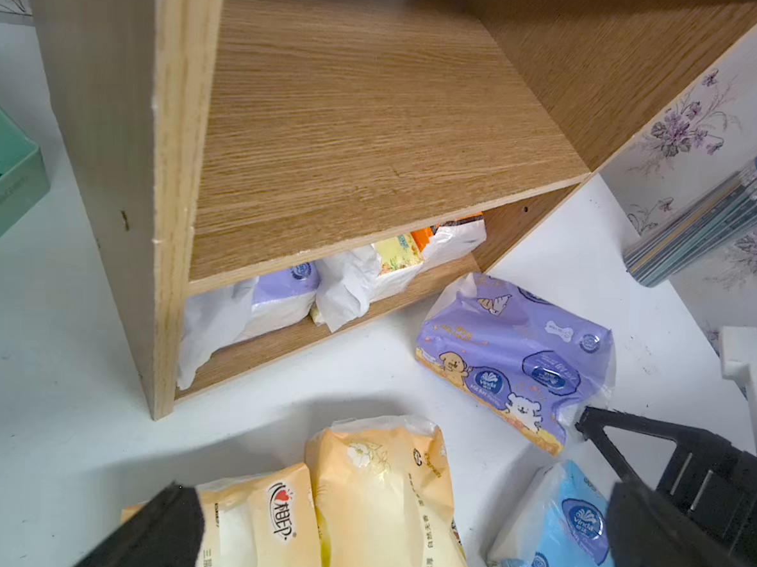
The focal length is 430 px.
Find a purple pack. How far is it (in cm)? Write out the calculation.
Pixel: (524, 355)
Edges: (442, 294), (588, 398)
Size in pixels = √((588 − 442)² + (398 − 294)²) = 179 px
Real size ≈ 13.2 cm
Distance from the camera = focal length × real size ÷ size in pixels = 430 × 13.2 ÷ 179 = 31.7 cm
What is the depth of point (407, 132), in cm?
26.4
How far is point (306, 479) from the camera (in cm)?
25.9
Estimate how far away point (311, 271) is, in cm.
29.4
